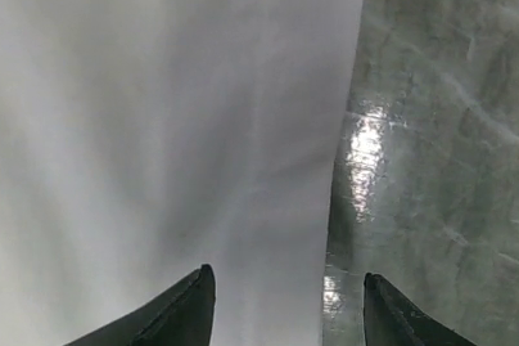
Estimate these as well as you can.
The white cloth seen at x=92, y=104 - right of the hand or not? No.
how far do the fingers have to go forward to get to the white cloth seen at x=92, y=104 3.5 centimeters.
